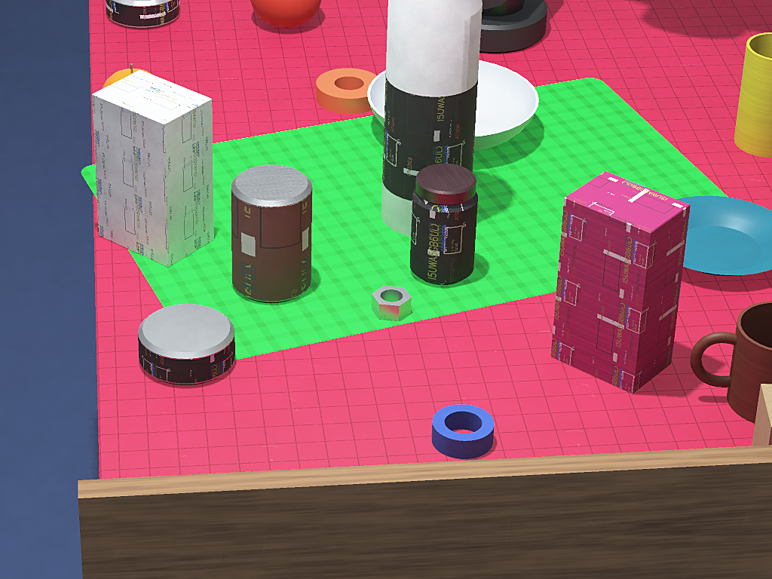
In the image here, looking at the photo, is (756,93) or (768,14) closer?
(756,93)

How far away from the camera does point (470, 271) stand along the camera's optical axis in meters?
2.074

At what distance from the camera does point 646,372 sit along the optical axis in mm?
1937

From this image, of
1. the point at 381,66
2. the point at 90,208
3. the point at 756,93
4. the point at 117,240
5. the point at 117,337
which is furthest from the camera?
the point at 90,208

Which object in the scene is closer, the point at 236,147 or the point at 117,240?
the point at 117,240

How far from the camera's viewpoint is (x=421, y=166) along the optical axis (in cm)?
210.1

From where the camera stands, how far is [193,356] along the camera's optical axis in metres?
1.904

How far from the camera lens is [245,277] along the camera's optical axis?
202.7 cm

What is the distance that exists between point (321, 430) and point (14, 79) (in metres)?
2.595

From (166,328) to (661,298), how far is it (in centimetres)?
43.4

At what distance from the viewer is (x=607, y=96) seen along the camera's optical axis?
2405mm

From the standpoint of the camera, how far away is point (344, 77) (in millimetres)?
2386

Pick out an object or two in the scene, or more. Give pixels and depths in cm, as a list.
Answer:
- box (154, 166): 203.5 cm

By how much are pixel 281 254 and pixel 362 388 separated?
0.161 metres

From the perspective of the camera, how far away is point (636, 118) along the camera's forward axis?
236.4 centimetres

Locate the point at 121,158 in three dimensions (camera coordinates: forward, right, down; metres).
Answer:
(2.058, -0.247, -0.122)

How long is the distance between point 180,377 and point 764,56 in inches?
28.65

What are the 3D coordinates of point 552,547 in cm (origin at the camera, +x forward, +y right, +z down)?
(155.2, 11.7, 18.2)
